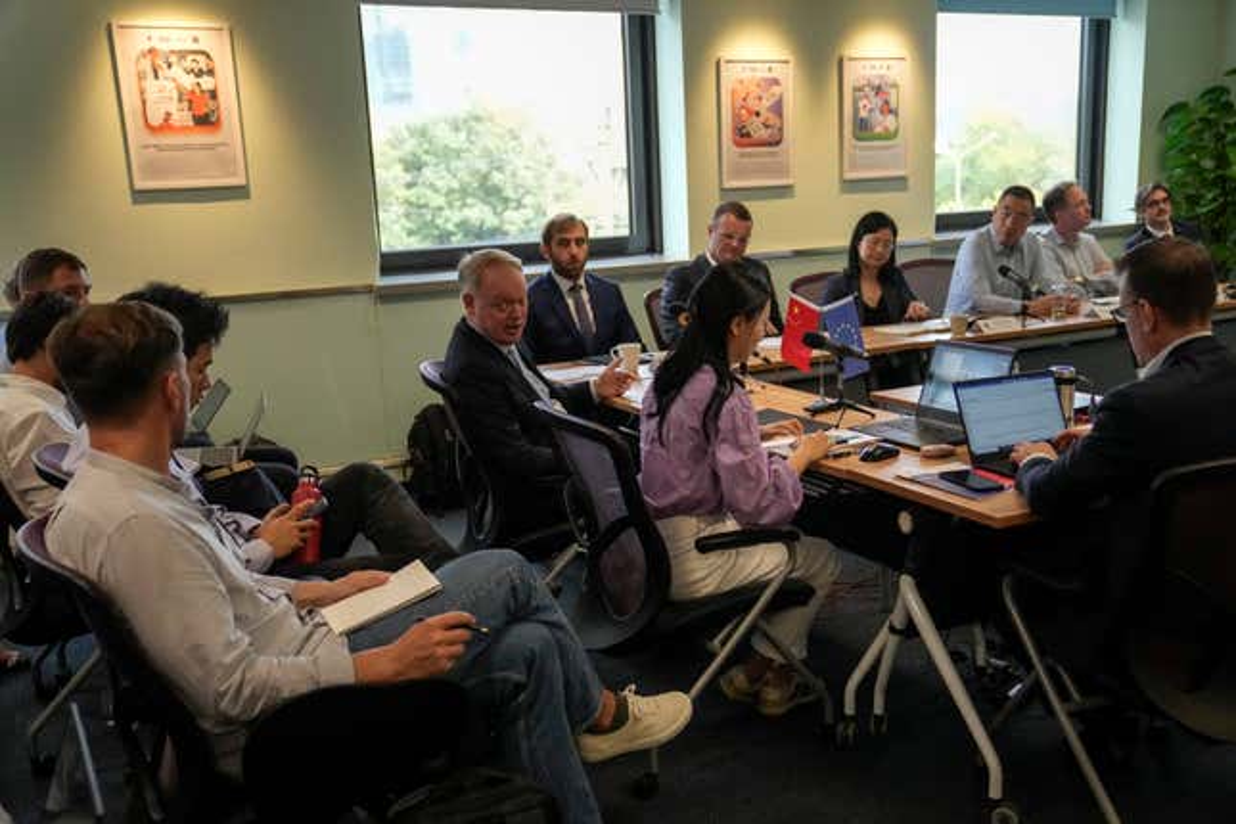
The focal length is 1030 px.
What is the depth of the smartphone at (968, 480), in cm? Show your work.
Edges: (944, 471), (998, 491)
Physical size across the view: about 13.1 cm
Size in the image = sqrt((998 - 944)^2 + (491 - 471)^2) = 58 px
Distance = focal length * physical size / size in the image = 1030 * 13.1 / 58 = 232.6 cm
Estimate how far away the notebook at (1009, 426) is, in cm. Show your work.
Edges: (989, 377), (1011, 476)
Physical size across the view: about 24.4 cm
Size in the image = sqrt((1011 - 989)^2 + (476 - 377)^2) = 101 px
Distance = focal length * physical size / size in the image = 1030 * 24.4 / 101 = 248.8 cm
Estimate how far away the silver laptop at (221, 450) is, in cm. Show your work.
Edges: (186, 461), (271, 403)
Physical size across the view: about 27.3 cm
Size in the image = sqrt((271 - 186)^2 + (461 - 403)^2) = 103 px
Distance = focal length * physical size / size in the image = 1030 * 27.3 / 103 = 273.0 cm
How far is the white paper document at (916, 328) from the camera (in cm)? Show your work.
Edges: (876, 332), (949, 323)
Physical size across the view: about 33.2 cm
Size in the image = sqrt((949 - 876)^2 + (332 - 323)^2) = 74 px
Distance = focal length * physical size / size in the image = 1030 * 33.2 / 74 = 462.1 cm
